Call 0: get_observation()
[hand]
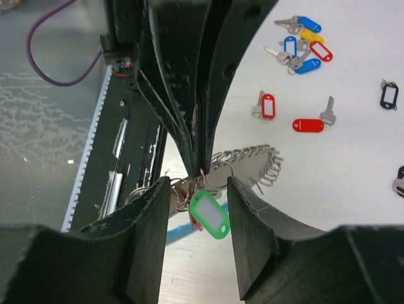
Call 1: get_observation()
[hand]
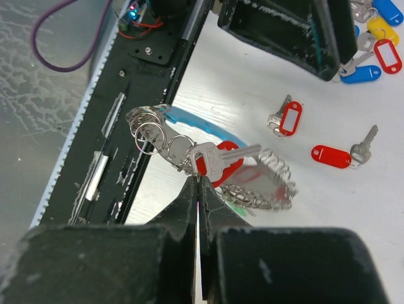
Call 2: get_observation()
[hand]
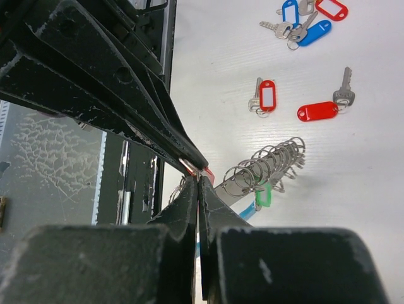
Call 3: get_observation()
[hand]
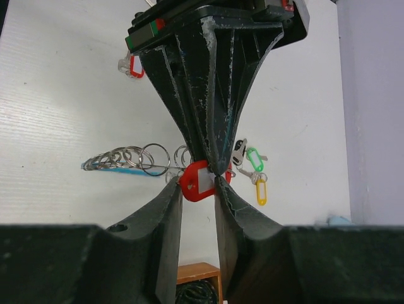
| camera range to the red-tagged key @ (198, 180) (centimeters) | 14.4 |
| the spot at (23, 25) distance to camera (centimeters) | 31.1 |
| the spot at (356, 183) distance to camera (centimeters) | 59.7 |
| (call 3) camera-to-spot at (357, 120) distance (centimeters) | 62.3 |
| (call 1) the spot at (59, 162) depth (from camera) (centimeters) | 37.8 |
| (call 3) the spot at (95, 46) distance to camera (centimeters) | 35.1 |
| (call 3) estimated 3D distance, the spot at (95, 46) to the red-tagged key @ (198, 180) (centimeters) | 30.6 |
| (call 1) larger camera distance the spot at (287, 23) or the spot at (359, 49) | spot at (359, 49) |
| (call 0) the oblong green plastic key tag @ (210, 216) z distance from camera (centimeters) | 18.6 |
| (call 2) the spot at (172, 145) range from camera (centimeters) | 15.4 |
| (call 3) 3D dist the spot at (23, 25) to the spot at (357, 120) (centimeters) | 70.3 |
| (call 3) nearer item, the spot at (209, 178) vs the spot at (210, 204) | spot at (209, 178) |
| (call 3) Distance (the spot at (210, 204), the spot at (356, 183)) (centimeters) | 41.3 |
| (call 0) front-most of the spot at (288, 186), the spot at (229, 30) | spot at (229, 30) |
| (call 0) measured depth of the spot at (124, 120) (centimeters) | 43.2 |
